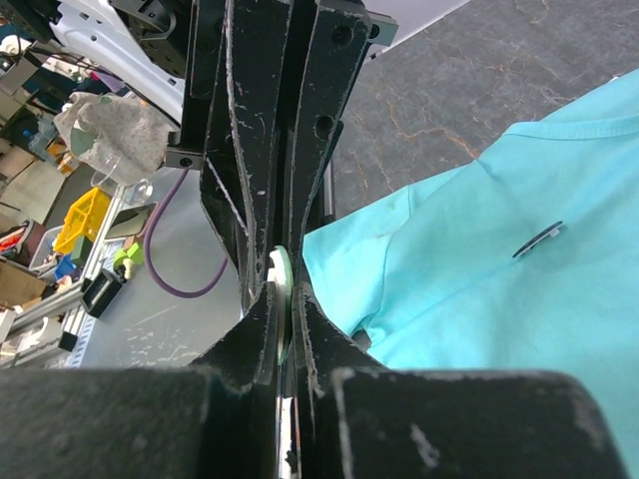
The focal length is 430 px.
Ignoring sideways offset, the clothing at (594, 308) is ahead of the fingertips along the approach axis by 6.8 centimeters.
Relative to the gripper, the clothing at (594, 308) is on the right.
